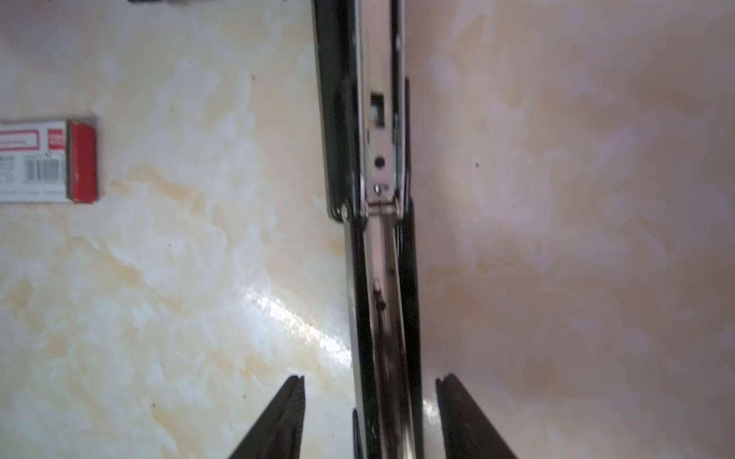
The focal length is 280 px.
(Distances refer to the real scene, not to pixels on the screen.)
Q: distance from the point at column 289, row 110 to the point at column 426, row 73? Answer in a sentence.
A: The vector from the point at column 289, row 110 to the point at column 426, row 73 has a length of 6.6 cm.
Q: depth of the point at column 289, row 110
Answer in a sentence.
A: In camera coordinates, the point at column 289, row 110 has a depth of 13.6 cm.
Q: In terms of depth, which comes first from the camera: the point at column 564, row 58 or the point at column 86, row 365? Answer in a sentence.
A: In the comparison between the point at column 564, row 58 and the point at column 86, row 365, the closer to the camera is the point at column 564, row 58.
